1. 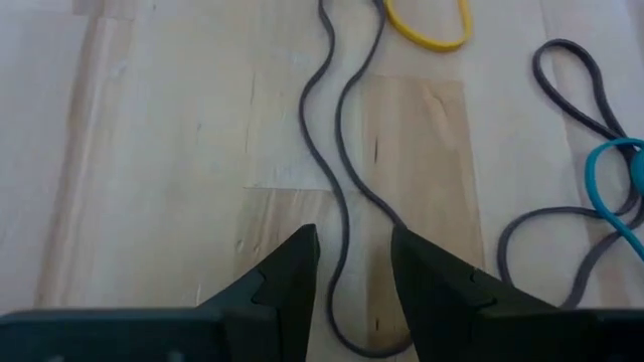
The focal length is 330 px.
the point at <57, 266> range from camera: 9.8 cm.
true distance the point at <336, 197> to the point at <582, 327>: 8.2 cm.
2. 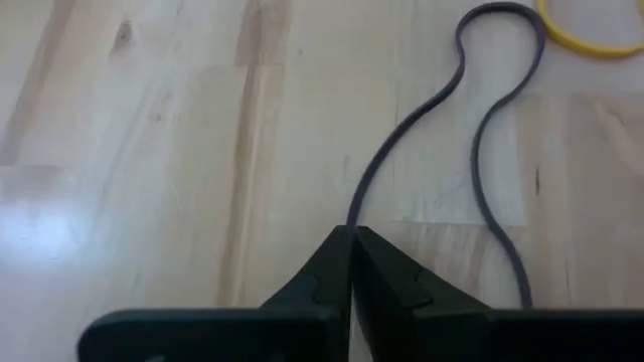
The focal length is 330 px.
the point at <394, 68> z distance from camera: 13.0 cm.
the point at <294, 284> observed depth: 6.7 cm.
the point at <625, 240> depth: 10.1 cm.
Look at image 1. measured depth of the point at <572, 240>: 12.2 cm.
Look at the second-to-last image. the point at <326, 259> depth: 10.9 cm.
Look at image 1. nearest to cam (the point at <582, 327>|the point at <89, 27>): The point at <582, 327>.
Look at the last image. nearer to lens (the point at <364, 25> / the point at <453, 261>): The point at <453, 261>.
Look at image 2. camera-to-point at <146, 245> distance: 12.0 cm.
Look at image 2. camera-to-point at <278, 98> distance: 13.2 cm.
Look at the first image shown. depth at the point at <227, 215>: 10.8 cm.
